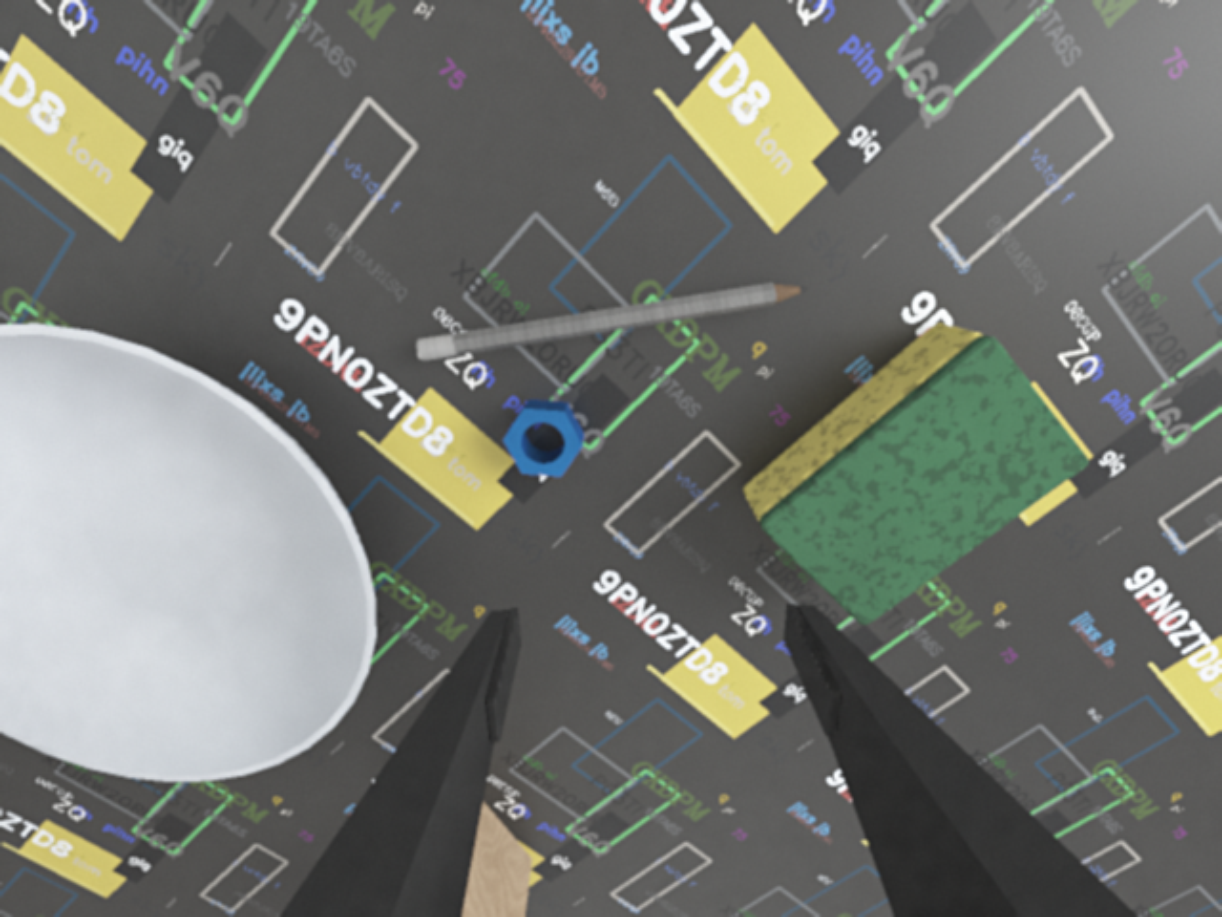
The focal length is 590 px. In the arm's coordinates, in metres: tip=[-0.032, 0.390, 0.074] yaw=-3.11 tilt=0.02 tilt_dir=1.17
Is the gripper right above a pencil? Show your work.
Pencil: pixel (606, 319)
Going straight down, the gripper lands at: (639, 492)
Error right in the image ≈ -0.012 m
Error up in the image ≈ 0.070 m
Image right, in the arm's axes = (cos(yaw), sin(yaw)) = (cos(-3.11), sin(-3.11)) = (-1.000, -0.032)
Image up, in the arm's axes = (-sin(yaw), cos(yaw)) = (0.032, -1.000)
Move = error right × image right + error up × image up = -0.012 × (-1.000, -0.032) + 0.070 × (0.032, -1.000) = (0.014, -0.070) m
Target = tip + move = (-0.032, 0.390) + (0.014, -0.070) = (-0.018, 0.320) m
Distance to move = √(0.014² + (-0.070)²) = 0.071 m
Lined up (within 0.02 m)? 0.071 ≥ 0.02, so no
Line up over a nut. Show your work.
Nut: pixel (535, 455)
Going straight down, the gripper lands at: (639, 492)
Error right in the image ≈ -0.039 m
Error up in the image ≈ 0.019 m
Image right, in the arm's axes = (cos(yaw), sin(yaw)) = (cos(-3.11), sin(-3.11)) = (-1.000, -0.032)
Image up, in the arm's axes = (-sin(yaw), cos(yaw)) = (0.032, -1.000)
Move = error right × image right + error up × image up = -0.039 × (-1.000, -0.032) + 0.019 × (0.032, -1.000) = (0.040, -0.018) m
Target = tip + move = (-0.032, 0.390) + (0.040, -0.018) = (0.008, 0.372) m
Distance to move = √(0.040² + (-0.018)²) = 0.044 m
Lined up before moving (within 0.02 m)? 0.044 ≥ 0.02, so no
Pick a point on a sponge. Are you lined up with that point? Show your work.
Sponge: pixel (913, 470)
Going straight down, the gripper lands at: (639, 492)
Error right in the image ≈ 0.092 m
Error up in the image ≈ 0.022 m
Image right, in the arm's axes = (cos(yaw), sin(yaw)) = (cos(-3.11), sin(-3.11)) = (-1.000, -0.032)
Image up, in the arm's axes = (-sin(yaw), cos(yaw)) = (0.032, -1.000)
Move = error right × image right + error up × image up = 0.092 × (-1.000, -0.032) + 0.022 × (0.032, -1.000) = (-0.091, -0.025) m
Target = tip + move = (-0.032, 0.390) + (-0.091, -0.025) = (-0.123, 0.365) m
Distance to move = √((-0.091)² + (-0.025)²) = 0.094 m
Lined up (within 0.02 m)? 0.094 ≥ 0.02, so no
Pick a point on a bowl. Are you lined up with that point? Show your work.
Bowl: pixel (165, 568)
Going straight down, the gripper lands at: (639, 492)
Error right in the image ≈ -0.200 m
Error up in the image ≈ -0.031 m
Image right, in the arm's axes = (cos(yaw), sin(yaw)) = (cos(-3.11), sin(-3.11)) = (-1.000, -0.032)
Image up, in the arm's axes = (-sin(yaw), cos(yaw)) = (0.032, -1.000)
Move = error right × image right + error up × image up = -0.200 × (-1.000, -0.032) + (-0.031) × (0.032, -1.000) = (0.199, 0.037) m
Target = tip + move = (-0.032, 0.390) + (0.199, 0.037) = (0.167, 0.427) m
Distance to move = √(0.199² + 0.037²) = 0.202 m
Lined up (within 0.02 m)? 0.202 ≥ 0.02, so no
